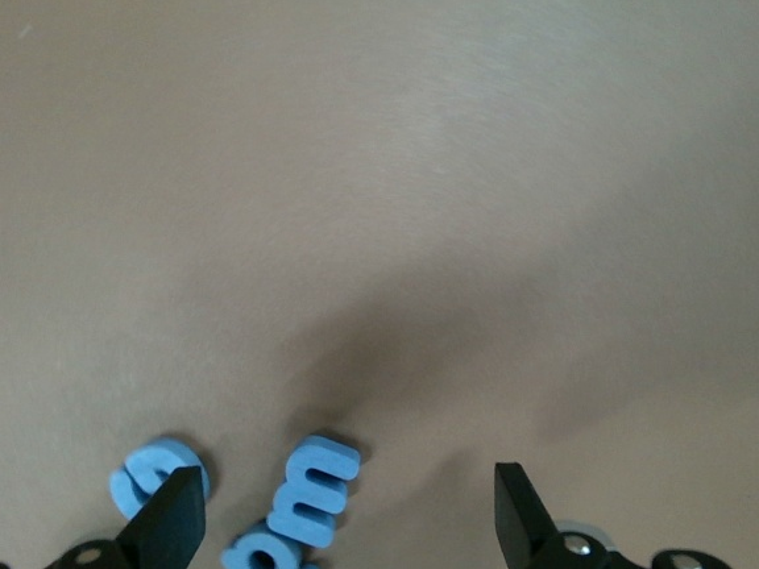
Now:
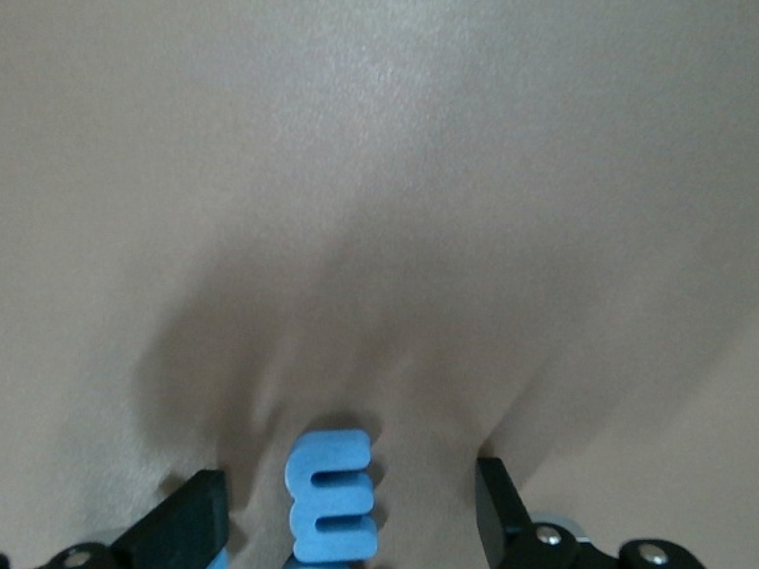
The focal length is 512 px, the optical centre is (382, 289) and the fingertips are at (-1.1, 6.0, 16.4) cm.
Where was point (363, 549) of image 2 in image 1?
[319, 539]
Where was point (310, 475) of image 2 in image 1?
[307, 468]
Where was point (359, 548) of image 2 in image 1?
[316, 537]
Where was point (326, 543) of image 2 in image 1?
[294, 523]
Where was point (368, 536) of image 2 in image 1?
[326, 531]
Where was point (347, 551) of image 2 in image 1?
[307, 535]
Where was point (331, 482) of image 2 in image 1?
[318, 480]
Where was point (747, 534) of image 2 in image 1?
out of view
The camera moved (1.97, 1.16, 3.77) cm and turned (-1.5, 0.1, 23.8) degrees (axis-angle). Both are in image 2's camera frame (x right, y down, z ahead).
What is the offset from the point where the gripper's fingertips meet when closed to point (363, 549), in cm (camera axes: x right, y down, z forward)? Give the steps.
Match in image 1: (319, 539)
Lens distortion: small
With the camera's turn undone = (319, 539) rotated by (1.5, -0.1, -23.8) degrees = (421, 527)
Disparity in x = 421 - 363 = 58 px
Pixels from centre = 421 - 382 = 39 px
Depth = (focal length * move right - pixels from centre * move ahead) / disparity = (512 * 1.97 - 39 * 3.77) / 58 = (1008.64 - 147.03) / 58 = 861.61 / 58 = 14.9 cm
Right of the camera = (x - centre x) * depth / focal length = (363 - 382) * 14.9 / 512 = -0.6 cm
Down from the camera = (y - centre y) * depth / focal length = (549 - 289) * 14.9 / 512 = 7.6 cm
Offset = (right, down, depth) - fingertips = (-0.6, 7.6, 14.9) - (-1.1, 6.0, 16.4) = (0.5, 1.6, -1.5) cm
Is that point where the fingertips would close? maybe
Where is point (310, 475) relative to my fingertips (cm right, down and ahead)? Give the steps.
Match in image 1: (307, 468)
Lens distortion: small
With the camera's turn undone = (307, 468) rotated by (1.5, -0.1, -23.8) degrees = (382, 468)
Disparity in x = 382 - 310 = 72 px
Pixels from centre = 382 - 382 = 0 px
Depth = (focal length * move right - pixels from centre * move ahead) / disparity = (512 * 1.97 - 0 * 3.77) / 72 = (1008.64 - 0) / 72 = 1008.64 / 72 = 14.0 cm
Right of the camera = (x - centre x) * depth / focal length = (310 - 382) * 14.0 / 512 = -2.0 cm
Down from the camera = (y - centre y) * depth / focal length = (475 - 289) * 14.0 / 512 = 5.1 cm
Offset = (right, down, depth) - fingertips = (-2.0, 5.1, 14.0) - (-1.1, 6.0, 16.4) = (-0.9, -0.9, -2.4) cm
Is that point where the fingertips would close? maybe
